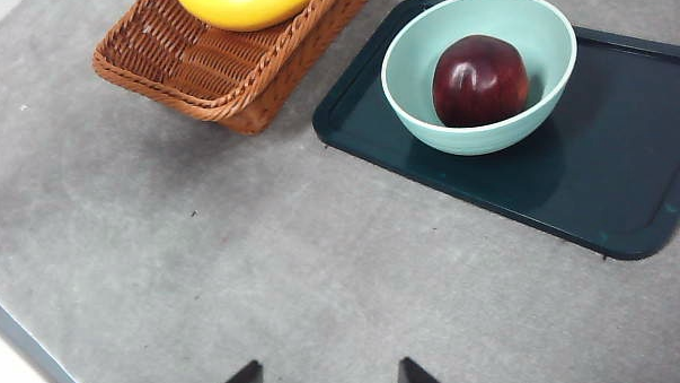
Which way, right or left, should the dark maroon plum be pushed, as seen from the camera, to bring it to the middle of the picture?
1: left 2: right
1: left
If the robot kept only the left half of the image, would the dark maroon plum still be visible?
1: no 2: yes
1: no
